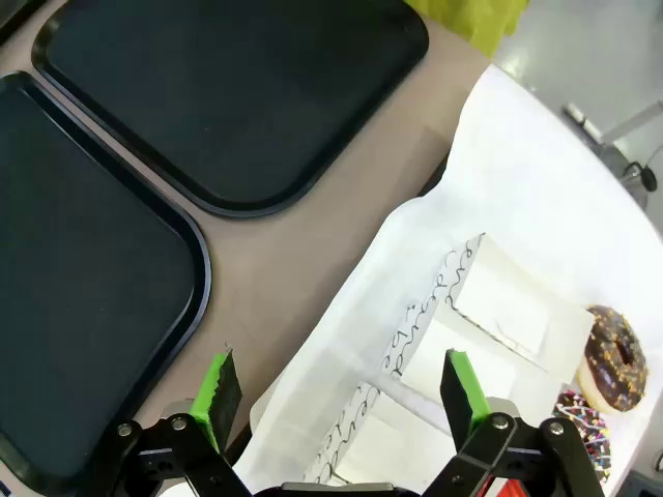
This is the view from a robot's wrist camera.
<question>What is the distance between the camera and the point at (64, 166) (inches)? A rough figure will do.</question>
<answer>9</answer>
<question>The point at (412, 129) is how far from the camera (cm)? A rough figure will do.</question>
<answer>28</answer>
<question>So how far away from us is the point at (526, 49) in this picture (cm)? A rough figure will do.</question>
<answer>146</answer>
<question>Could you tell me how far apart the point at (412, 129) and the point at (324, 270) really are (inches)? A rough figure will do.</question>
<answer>5</answer>
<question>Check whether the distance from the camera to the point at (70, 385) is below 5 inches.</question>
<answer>Nope.</answer>
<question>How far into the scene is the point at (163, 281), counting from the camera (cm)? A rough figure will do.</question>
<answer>24</answer>
